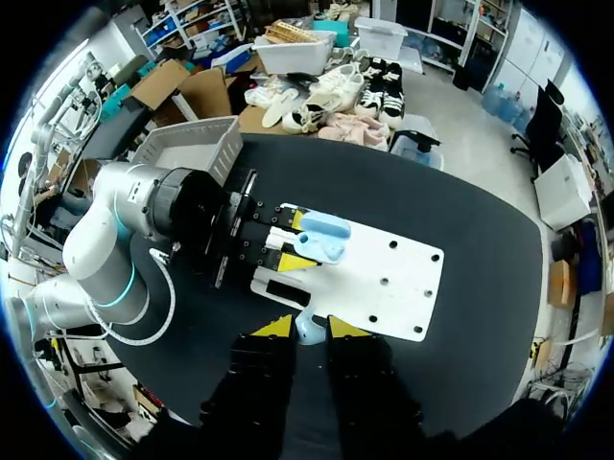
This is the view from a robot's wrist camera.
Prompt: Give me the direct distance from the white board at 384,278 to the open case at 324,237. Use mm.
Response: ~157 mm

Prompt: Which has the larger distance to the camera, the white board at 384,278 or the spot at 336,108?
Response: The spot at 336,108

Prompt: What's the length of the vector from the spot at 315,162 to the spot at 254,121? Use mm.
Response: ~592 mm

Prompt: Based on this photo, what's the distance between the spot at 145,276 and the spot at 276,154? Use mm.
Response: ~414 mm

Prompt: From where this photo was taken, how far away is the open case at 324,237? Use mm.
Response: ~189 mm

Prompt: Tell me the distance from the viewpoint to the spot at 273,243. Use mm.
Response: ~330 mm

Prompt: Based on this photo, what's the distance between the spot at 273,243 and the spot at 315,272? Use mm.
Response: ~83 mm

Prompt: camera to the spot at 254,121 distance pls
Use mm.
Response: ~758 mm

